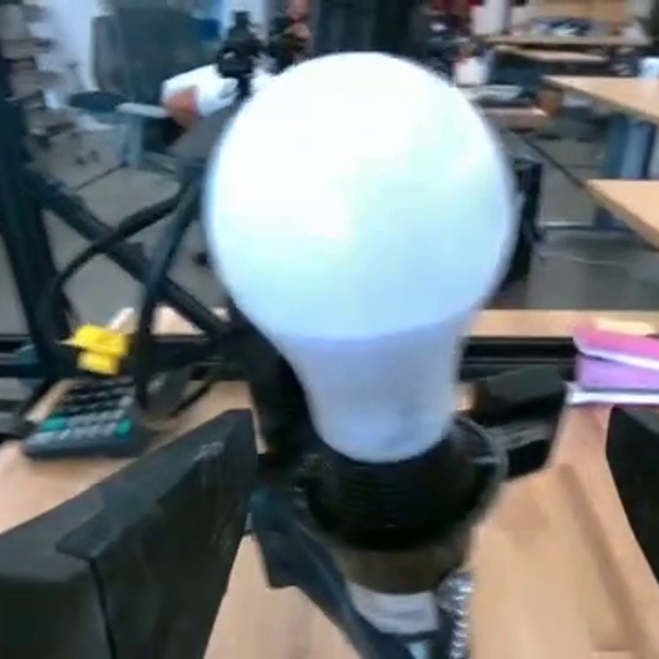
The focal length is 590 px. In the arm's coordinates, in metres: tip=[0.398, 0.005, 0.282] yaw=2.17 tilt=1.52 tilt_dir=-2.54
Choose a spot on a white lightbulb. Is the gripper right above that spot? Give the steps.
White lightbulb: at (357, 238)
Spot straight below the gripper: below the picture
Error right in the picture ≈ -0.015 m
Error up in the picture ≈ 0.020 m
Picture right, in the arm's axes = (cos(yaw), sin(yaw)) = (cos(2.17), sin(2.17)) = (-0.564, 0.826)
Picture up, in the arm's axes = (-sin(yaw), cos(yaw)) = (-0.826, -0.564)
Move = error right · picture right + error up · picture up = -0.015 · (-0.564, 0.826) + 0.020 · (-0.826, -0.564) = (-0.008, -0.024) m
Target = tip + move = (0.398, 0.005) + (-0.008, -0.024) = (0.390, -0.019) m
Distance to move = √((-0.008)² + (-0.024)²) = 0.025 m
Lined up (within 0.02 m)? 0.025 ≥ 0.02, so no
